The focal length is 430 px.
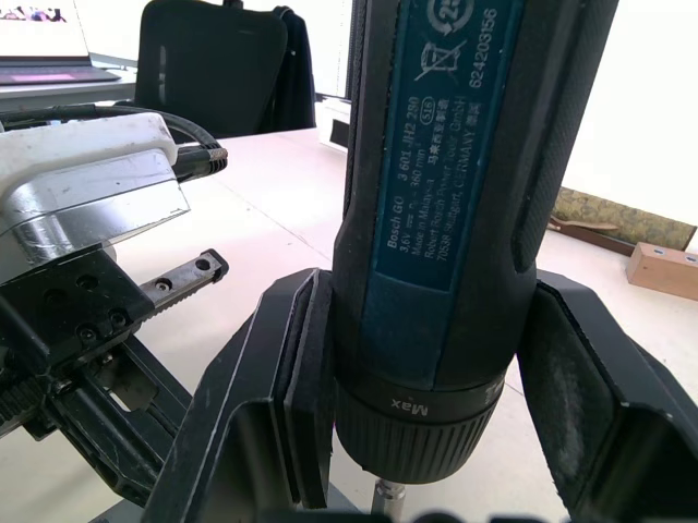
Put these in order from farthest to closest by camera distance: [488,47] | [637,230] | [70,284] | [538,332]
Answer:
[637,230], [70,284], [538,332], [488,47]

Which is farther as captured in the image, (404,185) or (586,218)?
(586,218)

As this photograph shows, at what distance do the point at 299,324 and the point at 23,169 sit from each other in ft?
0.217

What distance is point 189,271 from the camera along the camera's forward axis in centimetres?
16.9

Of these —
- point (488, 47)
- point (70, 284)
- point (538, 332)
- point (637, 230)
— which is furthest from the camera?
point (637, 230)

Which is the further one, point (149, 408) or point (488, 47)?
point (149, 408)

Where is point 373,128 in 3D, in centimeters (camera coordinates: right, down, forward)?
(0.4, -2.0, 6.4)

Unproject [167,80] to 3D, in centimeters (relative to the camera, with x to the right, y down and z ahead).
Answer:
(-41.5, -40.9, 95.9)

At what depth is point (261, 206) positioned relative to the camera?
0.496 metres

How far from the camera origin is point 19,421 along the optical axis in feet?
0.441

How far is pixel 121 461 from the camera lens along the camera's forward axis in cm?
11.8

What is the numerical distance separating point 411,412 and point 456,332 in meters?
0.020

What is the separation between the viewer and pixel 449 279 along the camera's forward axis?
0.066 metres

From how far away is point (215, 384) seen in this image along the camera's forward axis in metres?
0.062

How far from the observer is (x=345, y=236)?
73mm

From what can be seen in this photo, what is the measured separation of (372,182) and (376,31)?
0.021 meters

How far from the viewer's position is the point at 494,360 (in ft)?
0.250

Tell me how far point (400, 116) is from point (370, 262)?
0.023m

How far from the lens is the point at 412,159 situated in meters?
0.062

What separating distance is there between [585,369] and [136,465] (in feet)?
0.385

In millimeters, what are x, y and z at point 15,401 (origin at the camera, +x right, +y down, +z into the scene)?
(-105, 44, 132)

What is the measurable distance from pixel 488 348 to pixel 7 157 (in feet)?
0.326

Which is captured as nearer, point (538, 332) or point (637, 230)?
point (538, 332)
